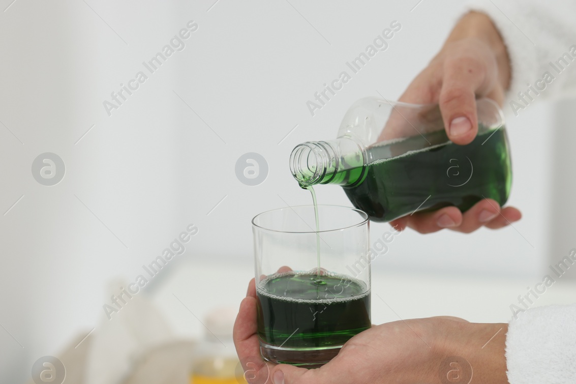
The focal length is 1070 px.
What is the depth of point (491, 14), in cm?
89.2
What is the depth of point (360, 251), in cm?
72.0
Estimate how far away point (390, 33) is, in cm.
137.9
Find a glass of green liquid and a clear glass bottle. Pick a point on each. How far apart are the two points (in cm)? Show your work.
Glass of green liquid: at (311, 282), depth ~ 71.2 cm
Clear glass bottle: at (408, 159), depth ~ 79.0 cm
Offset in the image plane ~ 11.2 cm
Depth offset = 79.0 - 71.2 = 7.8 cm
Total distance = sqrt(offset in the image plane**2 + depth offset**2) = sqrt(11.2**2 + 7.8**2) = 13.6 cm
